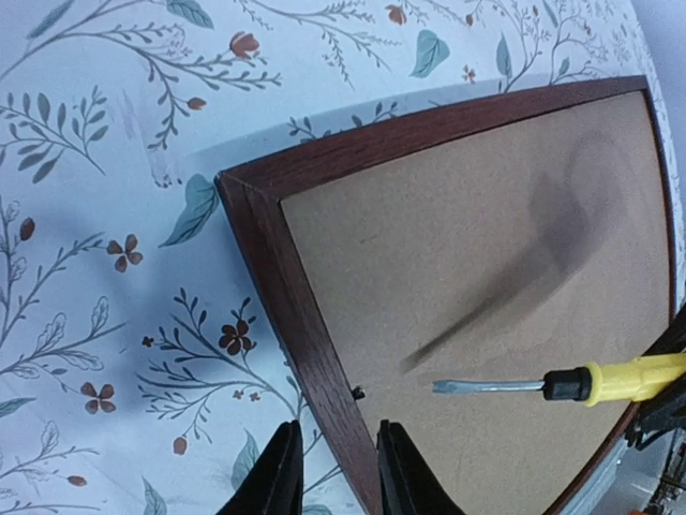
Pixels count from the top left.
Moving the screwdriver at (637, 380) away from the photo's centre by pulling: which side is the puller on, right or left?
Answer:
Right.
To move the screwdriver at (637, 380) away from the middle of the image, do I slide it right or left?
Answer:
Right.
